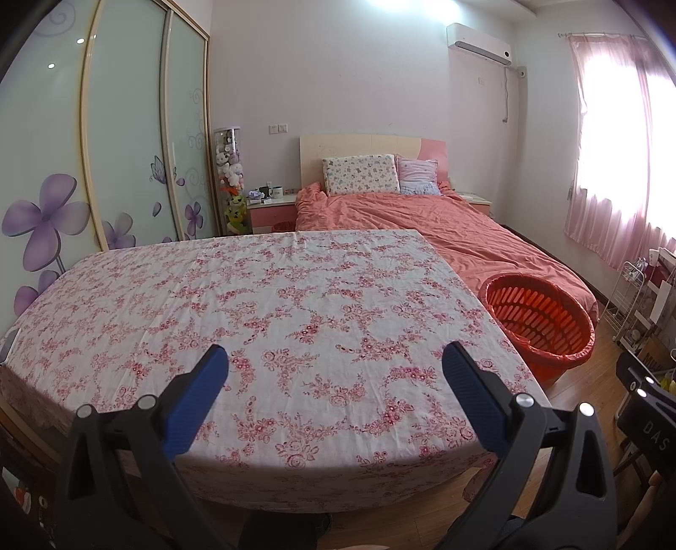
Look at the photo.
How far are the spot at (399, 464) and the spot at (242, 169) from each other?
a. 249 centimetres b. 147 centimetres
a
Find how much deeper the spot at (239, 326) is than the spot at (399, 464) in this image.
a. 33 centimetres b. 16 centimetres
b
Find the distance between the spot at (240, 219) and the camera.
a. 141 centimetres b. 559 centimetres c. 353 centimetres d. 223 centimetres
d
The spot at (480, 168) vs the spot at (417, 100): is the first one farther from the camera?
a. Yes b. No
a
